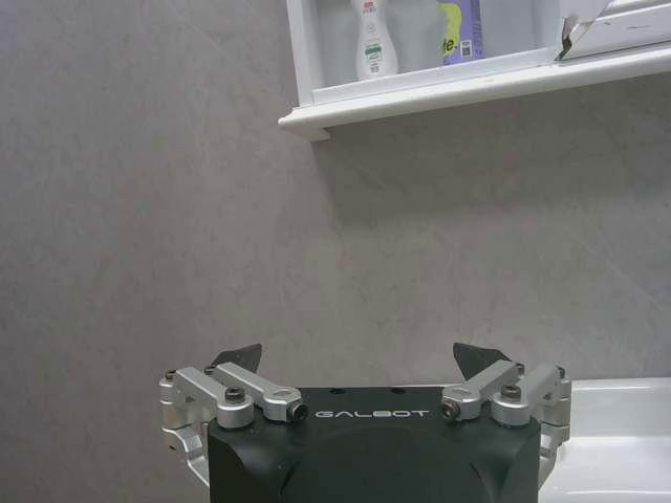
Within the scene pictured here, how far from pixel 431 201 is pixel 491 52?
0.649 ft

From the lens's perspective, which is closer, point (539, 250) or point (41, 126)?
point (539, 250)

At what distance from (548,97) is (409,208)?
8.47 inches

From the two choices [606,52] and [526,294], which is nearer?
[606,52]

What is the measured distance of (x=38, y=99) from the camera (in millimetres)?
662

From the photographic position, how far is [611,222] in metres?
0.514

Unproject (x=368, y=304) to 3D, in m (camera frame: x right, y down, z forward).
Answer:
(0.046, 0.069, 0.596)

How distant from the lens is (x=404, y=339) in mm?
593

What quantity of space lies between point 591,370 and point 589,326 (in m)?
0.061

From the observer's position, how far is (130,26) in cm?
61.2

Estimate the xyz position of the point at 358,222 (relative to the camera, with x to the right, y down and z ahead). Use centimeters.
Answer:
(3.0, -4.8, 58.1)

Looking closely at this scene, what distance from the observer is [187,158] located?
2.047 ft

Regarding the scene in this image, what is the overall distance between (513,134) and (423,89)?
0.539 feet

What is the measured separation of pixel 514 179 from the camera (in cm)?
52.9

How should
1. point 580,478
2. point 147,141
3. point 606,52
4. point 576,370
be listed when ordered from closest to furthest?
point 606,52 < point 580,478 < point 576,370 < point 147,141

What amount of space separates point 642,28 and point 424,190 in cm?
27.0

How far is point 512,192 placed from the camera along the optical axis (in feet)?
1.746

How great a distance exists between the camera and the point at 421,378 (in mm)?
582

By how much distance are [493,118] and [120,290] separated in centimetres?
62.7

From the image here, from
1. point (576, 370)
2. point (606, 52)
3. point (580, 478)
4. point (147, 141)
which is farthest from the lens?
point (147, 141)

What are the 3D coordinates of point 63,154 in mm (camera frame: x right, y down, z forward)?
(-445, -167, 668)

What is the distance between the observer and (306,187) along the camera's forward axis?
0.590 m

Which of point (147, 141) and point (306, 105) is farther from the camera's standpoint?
point (147, 141)
